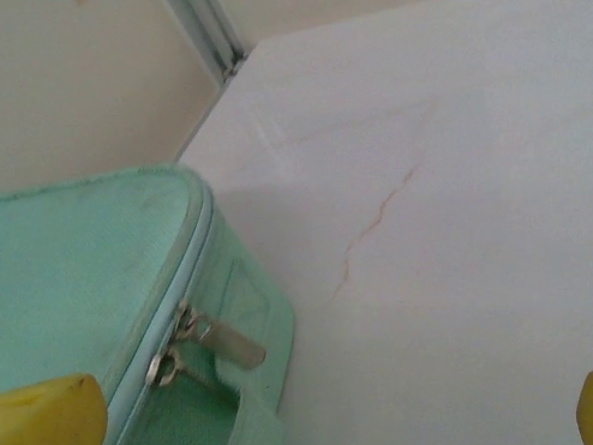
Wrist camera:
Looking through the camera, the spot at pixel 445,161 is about 27.0 centimetres away.
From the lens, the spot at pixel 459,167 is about 26.2 centimetres away.
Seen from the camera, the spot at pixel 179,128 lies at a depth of 50.0 centimetres.
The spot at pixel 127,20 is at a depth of 44.9 centimetres.
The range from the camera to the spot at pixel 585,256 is 19.5 centimetres.
